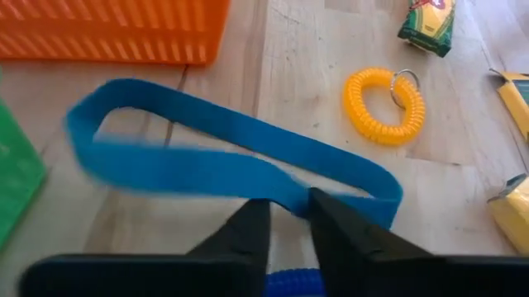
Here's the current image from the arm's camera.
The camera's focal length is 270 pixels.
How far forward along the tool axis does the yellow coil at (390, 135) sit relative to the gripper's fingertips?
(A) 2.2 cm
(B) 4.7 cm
B
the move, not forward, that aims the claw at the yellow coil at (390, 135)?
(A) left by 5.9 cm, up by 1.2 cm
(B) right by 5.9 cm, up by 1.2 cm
B
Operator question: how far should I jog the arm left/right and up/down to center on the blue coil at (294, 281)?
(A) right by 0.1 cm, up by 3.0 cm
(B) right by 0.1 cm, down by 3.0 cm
B
